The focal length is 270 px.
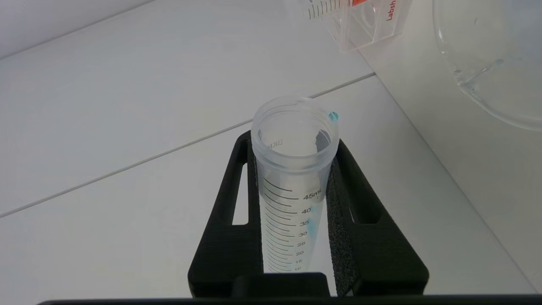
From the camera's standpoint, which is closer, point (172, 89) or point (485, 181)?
point (485, 181)

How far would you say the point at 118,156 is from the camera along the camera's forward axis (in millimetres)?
432

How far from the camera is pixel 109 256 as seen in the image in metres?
0.364

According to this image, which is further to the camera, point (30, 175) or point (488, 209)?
point (30, 175)

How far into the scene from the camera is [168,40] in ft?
1.751

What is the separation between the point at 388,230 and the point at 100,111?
0.533 m

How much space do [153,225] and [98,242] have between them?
83 millimetres

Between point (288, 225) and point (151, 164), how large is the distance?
0.349 meters

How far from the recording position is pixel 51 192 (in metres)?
0.424

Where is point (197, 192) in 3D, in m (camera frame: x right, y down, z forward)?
(-0.098, 0.059, 0.381)

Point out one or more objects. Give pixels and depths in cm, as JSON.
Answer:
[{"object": "emptied graduated test tube", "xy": [292, 177], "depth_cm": 10.3}]

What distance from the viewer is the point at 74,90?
518 mm

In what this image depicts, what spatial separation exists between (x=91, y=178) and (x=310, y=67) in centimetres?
38.7

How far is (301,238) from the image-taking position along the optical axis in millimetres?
128

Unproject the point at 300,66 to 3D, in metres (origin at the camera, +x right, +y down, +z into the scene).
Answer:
(0.053, -0.137, 0.445)

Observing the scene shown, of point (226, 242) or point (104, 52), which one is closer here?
point (226, 242)

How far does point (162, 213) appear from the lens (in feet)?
1.237

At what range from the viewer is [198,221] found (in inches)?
14.24
